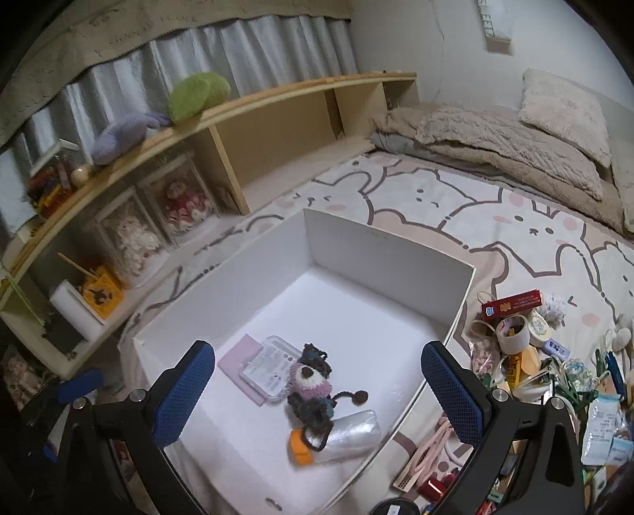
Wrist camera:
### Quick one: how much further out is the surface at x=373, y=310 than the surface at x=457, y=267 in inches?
4.2 in.

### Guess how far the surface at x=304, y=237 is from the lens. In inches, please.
15.5 in.

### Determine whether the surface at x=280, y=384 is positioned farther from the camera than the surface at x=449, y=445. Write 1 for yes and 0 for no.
1

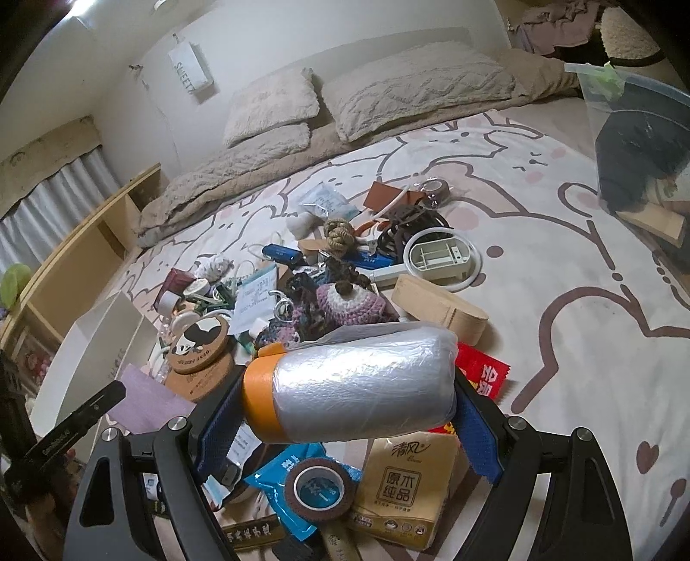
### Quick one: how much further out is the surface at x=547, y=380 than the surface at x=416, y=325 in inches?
1.6 in.

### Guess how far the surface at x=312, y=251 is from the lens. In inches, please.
13.5 in.

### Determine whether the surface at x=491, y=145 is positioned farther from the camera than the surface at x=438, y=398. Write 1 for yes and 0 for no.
1

